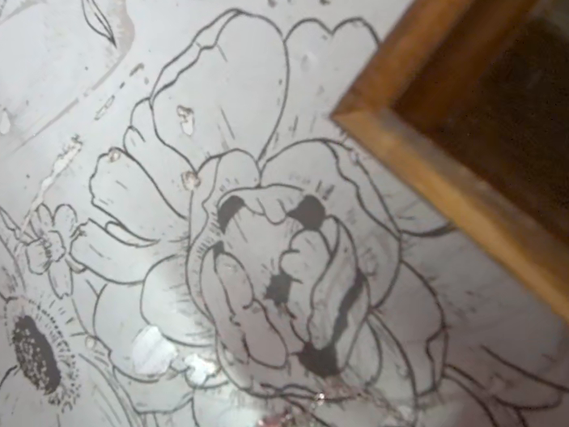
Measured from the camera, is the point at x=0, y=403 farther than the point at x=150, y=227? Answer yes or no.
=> yes
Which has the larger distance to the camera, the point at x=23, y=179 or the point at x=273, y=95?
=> the point at x=23, y=179
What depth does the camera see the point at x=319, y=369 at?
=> roughly 12.2 cm
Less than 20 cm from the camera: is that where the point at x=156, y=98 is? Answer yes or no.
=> yes
